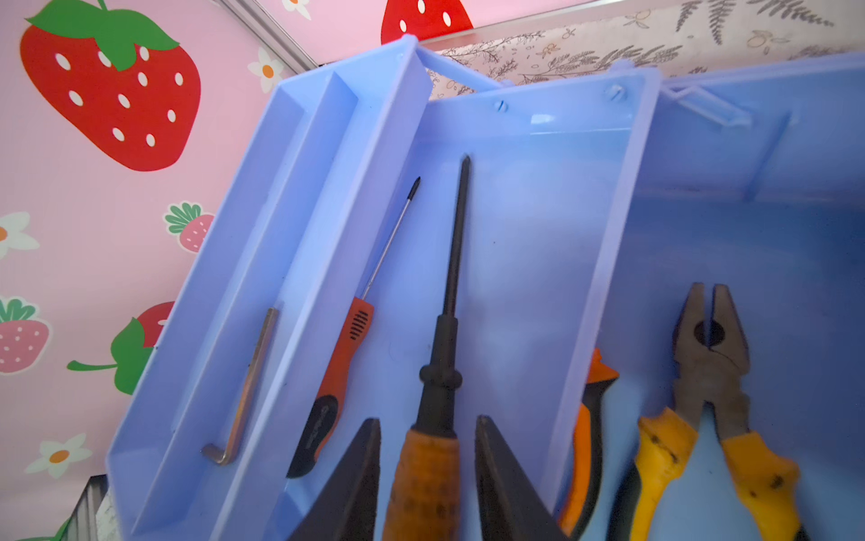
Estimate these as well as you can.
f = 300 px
The orange-handled screwdriver seen at (x=424, y=482) is the target; the vertical direction the pliers seen at (x=711, y=356) needs to travel in the image is down.
The smaller screwdriver seen at (x=347, y=356) reaches the orange-handled screwdriver seen at (x=424, y=482) after moving, by the camera's directions, 4.0 cm right, 2.2 cm down and 5.6 cm back.
The hex key seen at (x=248, y=388) sits, compared with the pliers seen at (x=711, y=356), to the left in the photo.
Sliding the orange-handled screwdriver seen at (x=424, y=482) over to the hex key seen at (x=248, y=388) would move it in the image in this vertical direction: up.
Relative to the orange-handled screwdriver seen at (x=424, y=482), the hex key seen at (x=248, y=388) in camera depth is farther.
